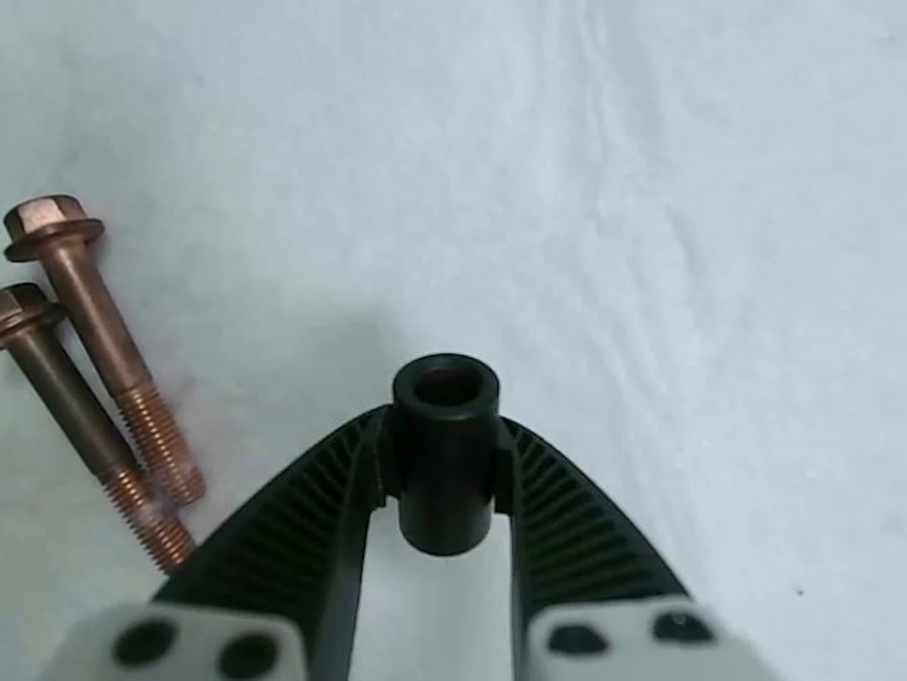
the held sleeve at pixel (447, 490) span across (millimetres) = 25
the held sleeve at pixel (447, 490) max extent (millimetres) = 42
the held sleeve at pixel (447, 490) depth from viewpoint (millimetres) = 124
